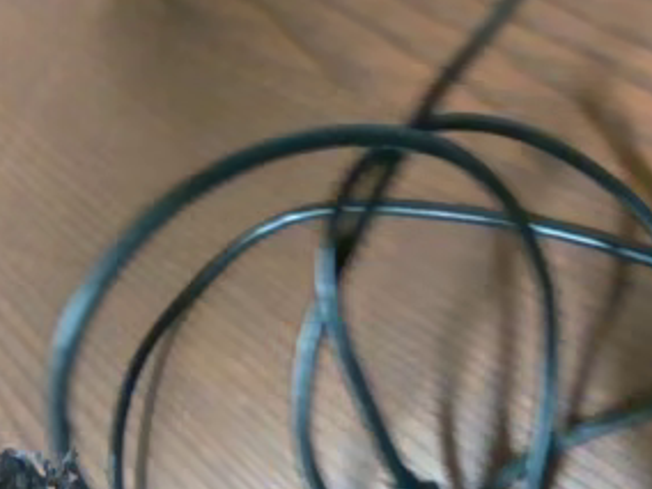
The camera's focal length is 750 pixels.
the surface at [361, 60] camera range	0.254 meters
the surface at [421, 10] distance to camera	0.248 meters
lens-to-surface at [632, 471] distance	0.176 meters
